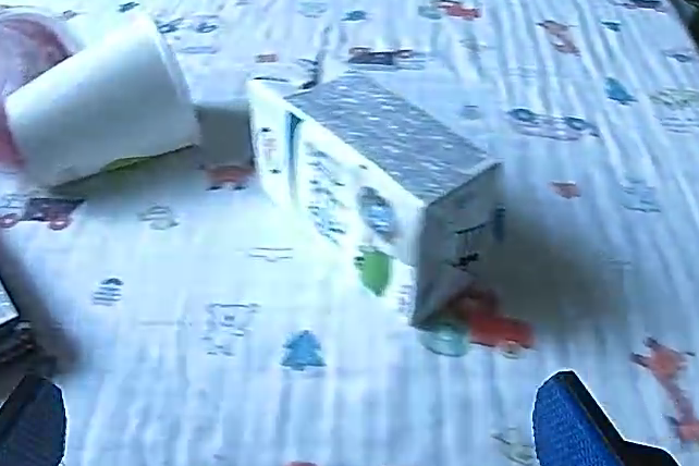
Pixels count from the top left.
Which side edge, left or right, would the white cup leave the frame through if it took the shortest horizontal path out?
left
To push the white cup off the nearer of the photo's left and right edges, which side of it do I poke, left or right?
right
